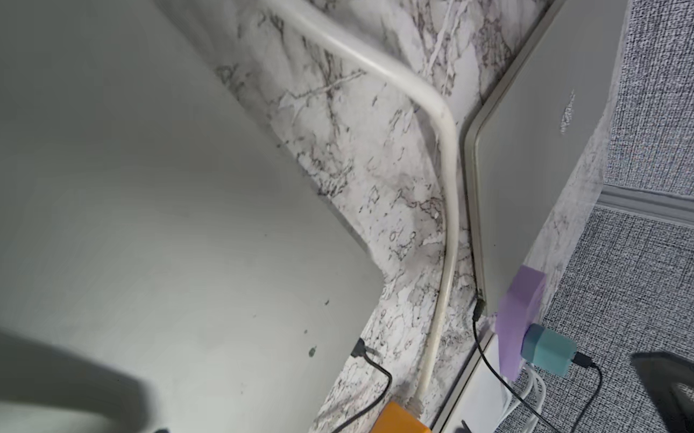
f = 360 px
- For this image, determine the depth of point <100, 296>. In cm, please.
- 7.2 centimetres
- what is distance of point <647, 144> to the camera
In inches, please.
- 28.6 inches
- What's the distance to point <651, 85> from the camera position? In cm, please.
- 63.3 centimetres
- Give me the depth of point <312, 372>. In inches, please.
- 5.7 inches
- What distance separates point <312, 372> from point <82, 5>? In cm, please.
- 13.0 centimetres
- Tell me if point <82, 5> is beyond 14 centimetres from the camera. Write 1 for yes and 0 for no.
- 0
